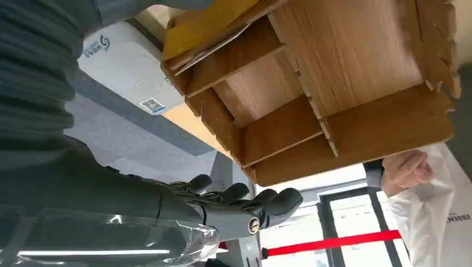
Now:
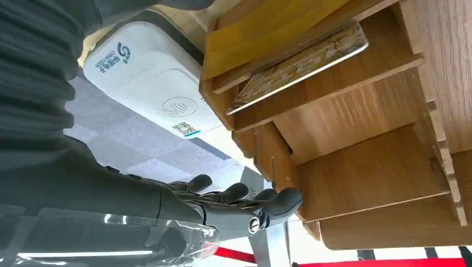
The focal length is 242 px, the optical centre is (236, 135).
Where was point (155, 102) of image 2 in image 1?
[128, 82]
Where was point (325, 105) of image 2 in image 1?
[251, 81]
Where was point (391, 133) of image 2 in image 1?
[296, 100]
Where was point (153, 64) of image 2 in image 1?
[127, 51]
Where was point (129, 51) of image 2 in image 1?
[109, 41]
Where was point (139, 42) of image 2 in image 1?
[117, 35]
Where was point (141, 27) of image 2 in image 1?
[118, 24]
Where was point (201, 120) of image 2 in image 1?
[165, 97]
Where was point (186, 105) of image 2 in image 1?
[153, 85]
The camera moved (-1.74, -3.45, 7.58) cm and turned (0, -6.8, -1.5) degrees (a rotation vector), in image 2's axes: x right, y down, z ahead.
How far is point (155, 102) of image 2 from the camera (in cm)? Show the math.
Match in image 1: (128, 82)
Lens distortion: small
With the camera's turn undone = (128, 82) rotated by (0, 6.8, 1.5) degrees = (162, 82)
Parallax in y = 82 - 102 = -20 px
Pixels from centre = 82 - 135 = -53 px
Depth = (focal length * move down - pixels from centre * move ahead) / parallax = (242 * (-3.45) - (-53) * 7.58) / (-20) = (-834.9 - (-401.74)) / (-20) = -433.16 / (-20) = 21.7 cm
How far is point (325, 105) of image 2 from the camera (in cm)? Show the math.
Match in image 1: (251, 81)
Lens distortion: small
With the camera's turn undone = (251, 81) rotated by (0, 6.8, 1.5) degrees = (282, 81)
Parallax in x = 282 - 325 = -43 px
Pixels from centre = 282 - 236 = 46 px
Depth = (focal length * move right - pixels from centre * move ahead) / parallax = (242 * (-1.74) - 46 * 7.58) / (-43) = (-421.08 - 348.68) / (-43) = -769.76 / (-43) = 17.9 cm
